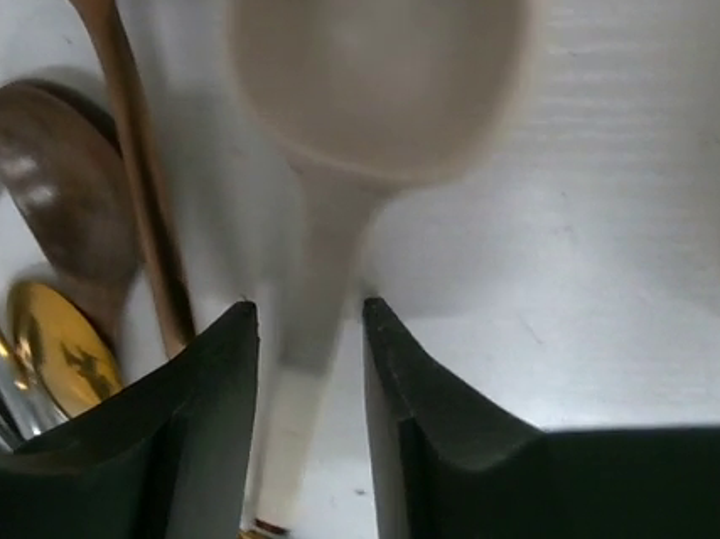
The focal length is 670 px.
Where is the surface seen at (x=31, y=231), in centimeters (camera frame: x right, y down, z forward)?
(-7.7, -0.9, 15.3)

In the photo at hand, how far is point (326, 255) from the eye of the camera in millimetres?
145

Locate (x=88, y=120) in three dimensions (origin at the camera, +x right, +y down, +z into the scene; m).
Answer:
(-0.052, -0.029, 0.124)

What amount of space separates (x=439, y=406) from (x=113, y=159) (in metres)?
0.081

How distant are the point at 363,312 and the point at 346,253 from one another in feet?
0.043

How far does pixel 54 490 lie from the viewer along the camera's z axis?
0.045 meters

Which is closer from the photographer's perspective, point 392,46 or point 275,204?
point 392,46

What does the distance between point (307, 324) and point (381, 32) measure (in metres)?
0.072

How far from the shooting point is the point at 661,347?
14.8 centimetres

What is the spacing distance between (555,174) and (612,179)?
1.1cm

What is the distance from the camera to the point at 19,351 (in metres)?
0.170

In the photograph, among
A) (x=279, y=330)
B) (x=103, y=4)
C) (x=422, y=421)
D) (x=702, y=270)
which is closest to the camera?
(x=422, y=421)

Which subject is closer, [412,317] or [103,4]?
[103,4]

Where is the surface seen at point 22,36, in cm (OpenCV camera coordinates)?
(-6.6, -4.6, 12.4)

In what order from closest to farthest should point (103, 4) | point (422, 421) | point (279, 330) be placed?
point (422, 421)
point (103, 4)
point (279, 330)

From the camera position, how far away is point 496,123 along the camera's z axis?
12.1 centimetres

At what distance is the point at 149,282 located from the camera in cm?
15.7

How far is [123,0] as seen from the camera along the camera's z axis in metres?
0.118

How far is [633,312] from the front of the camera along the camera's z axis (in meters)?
0.144

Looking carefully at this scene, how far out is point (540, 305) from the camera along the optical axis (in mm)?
146

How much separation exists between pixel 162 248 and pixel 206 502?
6.5cm

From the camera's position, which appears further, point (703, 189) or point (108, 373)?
point (108, 373)
